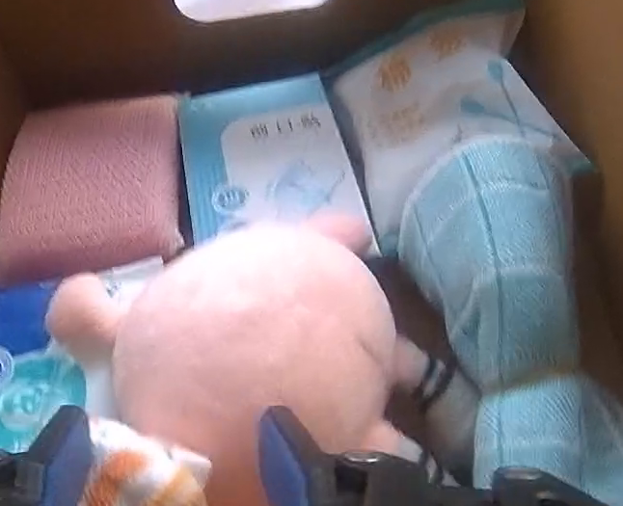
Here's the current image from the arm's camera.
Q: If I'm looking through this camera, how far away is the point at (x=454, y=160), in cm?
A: About 24.8 centimeters
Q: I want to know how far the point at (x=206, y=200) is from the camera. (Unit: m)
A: About 0.301 meters
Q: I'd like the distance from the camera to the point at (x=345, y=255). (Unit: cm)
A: About 22.9 centimeters
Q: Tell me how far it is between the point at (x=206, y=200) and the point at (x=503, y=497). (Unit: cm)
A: About 23.2 centimeters
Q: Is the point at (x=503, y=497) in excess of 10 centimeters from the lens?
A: No
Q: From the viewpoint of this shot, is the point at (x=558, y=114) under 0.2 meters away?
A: No
